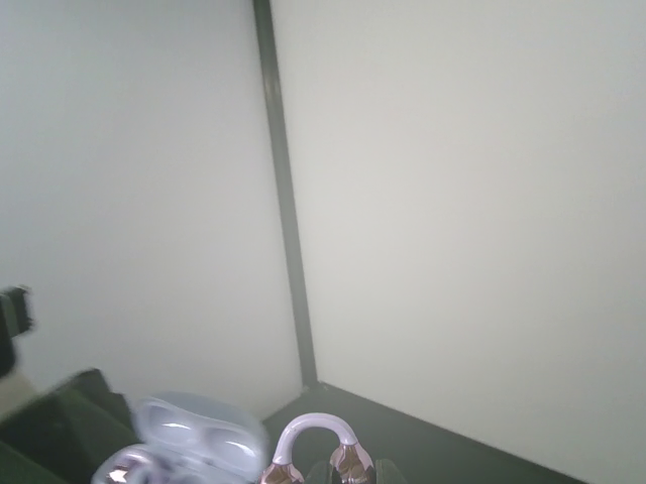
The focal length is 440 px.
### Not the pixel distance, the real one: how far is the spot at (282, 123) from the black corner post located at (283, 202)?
6.7 in.

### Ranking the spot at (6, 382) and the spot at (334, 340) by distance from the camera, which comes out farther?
The spot at (334, 340).

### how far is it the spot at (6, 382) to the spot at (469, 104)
25.5 in.

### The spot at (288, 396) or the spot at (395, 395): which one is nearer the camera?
The spot at (395, 395).

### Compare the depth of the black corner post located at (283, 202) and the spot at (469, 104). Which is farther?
The black corner post located at (283, 202).

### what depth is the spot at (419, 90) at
28.0 in.

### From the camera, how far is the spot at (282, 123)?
37.4 in.

